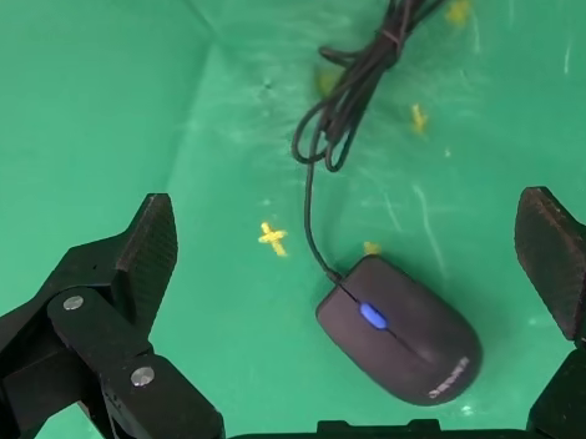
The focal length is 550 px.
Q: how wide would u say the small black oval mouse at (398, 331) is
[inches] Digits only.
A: 2
